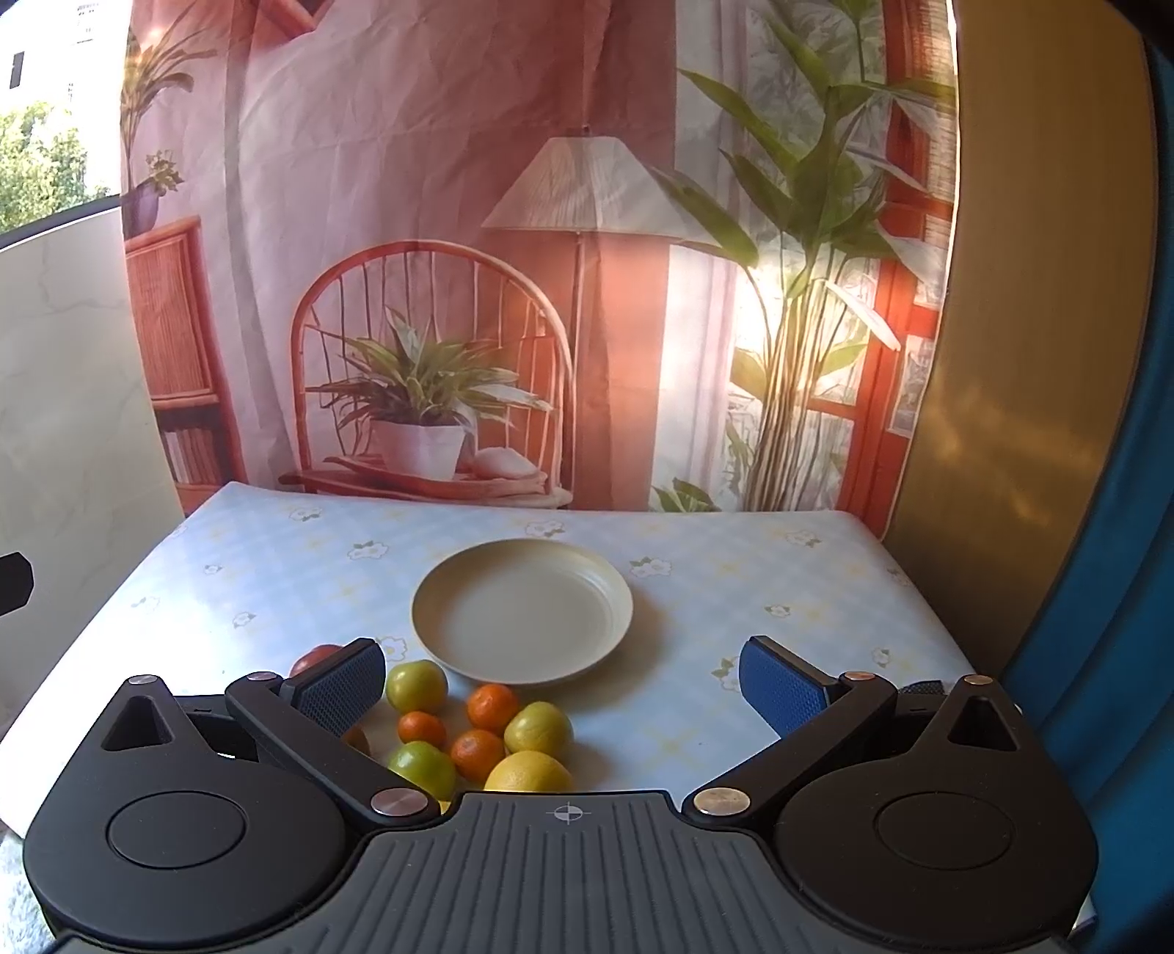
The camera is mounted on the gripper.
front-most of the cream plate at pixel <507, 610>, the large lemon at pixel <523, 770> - the large lemon
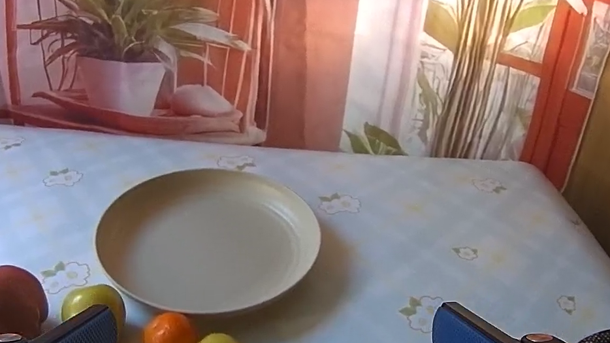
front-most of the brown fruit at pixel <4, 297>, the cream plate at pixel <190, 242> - the brown fruit
